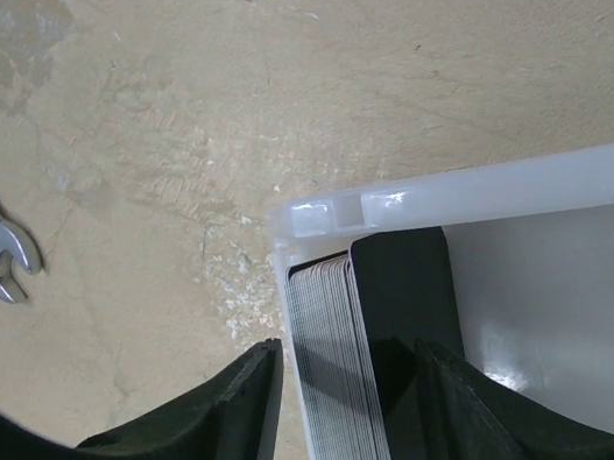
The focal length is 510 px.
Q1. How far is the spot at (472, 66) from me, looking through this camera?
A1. About 16.8 cm

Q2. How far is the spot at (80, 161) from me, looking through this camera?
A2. About 26.8 cm

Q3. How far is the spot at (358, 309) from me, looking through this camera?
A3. About 12.8 cm

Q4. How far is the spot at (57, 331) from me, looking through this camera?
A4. About 29.7 cm

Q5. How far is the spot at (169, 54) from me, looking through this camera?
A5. About 23.1 cm

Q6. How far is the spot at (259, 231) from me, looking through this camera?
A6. About 22.0 cm

